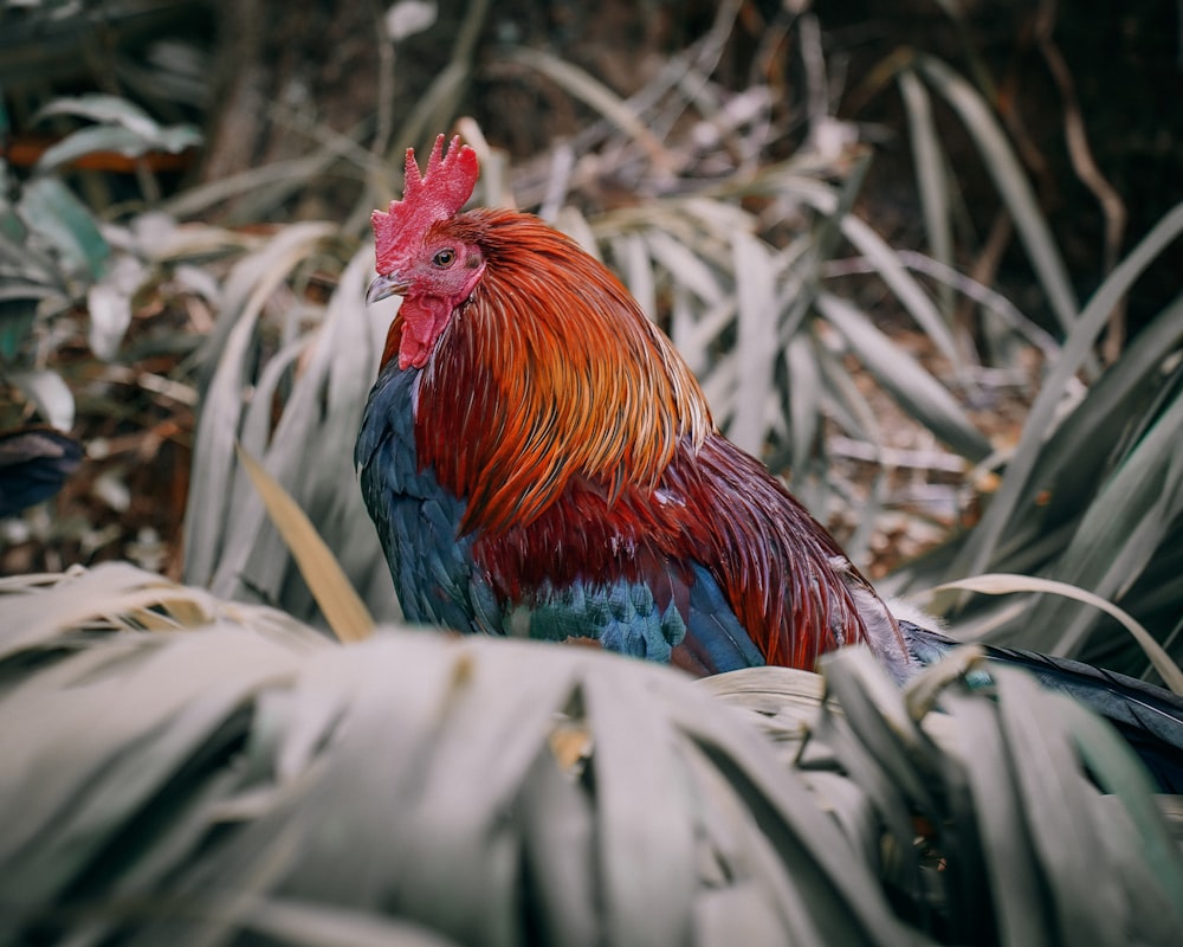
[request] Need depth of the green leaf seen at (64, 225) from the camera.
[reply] Around 85.6cm.
